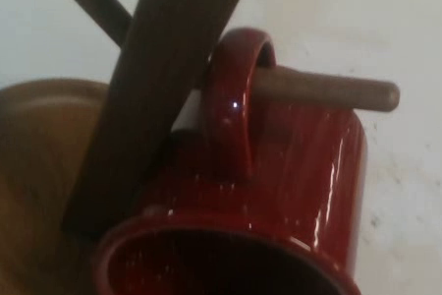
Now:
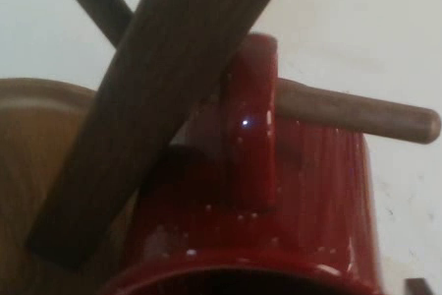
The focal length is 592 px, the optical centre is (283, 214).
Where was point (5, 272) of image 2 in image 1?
[45, 249]
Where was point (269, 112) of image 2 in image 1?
[244, 94]
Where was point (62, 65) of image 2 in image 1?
[84, 63]
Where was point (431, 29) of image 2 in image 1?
[436, 2]
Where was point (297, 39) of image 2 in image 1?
[302, 22]
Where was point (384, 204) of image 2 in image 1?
[392, 173]
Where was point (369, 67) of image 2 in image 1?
[374, 44]
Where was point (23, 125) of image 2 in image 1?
[52, 119]
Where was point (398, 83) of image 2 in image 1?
[403, 57]
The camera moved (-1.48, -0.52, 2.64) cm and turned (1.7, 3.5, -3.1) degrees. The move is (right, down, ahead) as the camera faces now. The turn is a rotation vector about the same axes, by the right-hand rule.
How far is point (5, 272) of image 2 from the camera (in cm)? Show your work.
In image 1: (45, 249)
Lens distortion: small
Corrected for the turn = (45, 249) rotated by (-1.7, -3.5, 3.1) degrees = (-1, 254)
Shift in y = 254 - 272 = -18 px
Pixels from centre = 254 - 214 = 40 px
Depth = (focal length × move down - pixels from centre × move ahead) / shift = (592 × (-0.52) - 40 × 2.64) / (-18) = (-307.84 - 105.6) / (-18) = -413.44 / (-18) = 23.0 cm
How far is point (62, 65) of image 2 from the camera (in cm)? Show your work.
In image 1: (84, 63)
Lens distortion: small
Corrected for the turn = (84, 63) rotated by (-1.7, -3.5, 3.1) degrees = (53, 67)
Shift in x = 53 - 62 = -9 px, too small to triangulate
Depth by eye ≈ 29.9 cm
